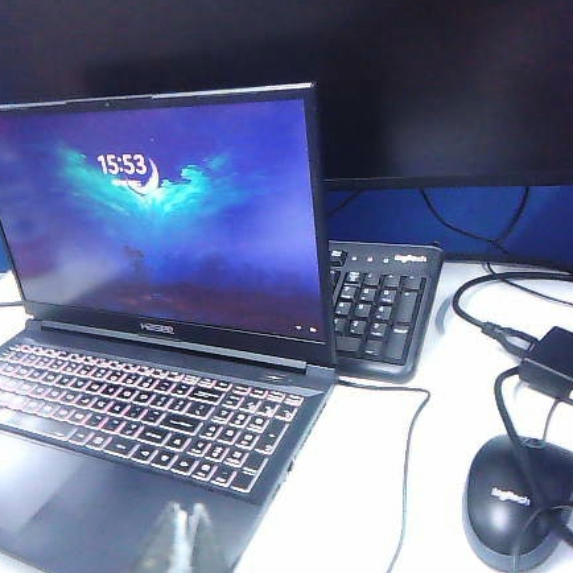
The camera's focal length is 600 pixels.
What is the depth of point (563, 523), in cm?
33.9
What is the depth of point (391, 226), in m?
0.733
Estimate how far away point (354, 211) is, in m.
0.740
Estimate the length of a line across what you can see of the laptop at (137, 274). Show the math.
Physical size ~ 34.1 cm
Opposite edges: (31, 564), (204, 93)
Size in pixels = sqrt((204 - 31)**2 + (564 - 93)**2) = 502 px
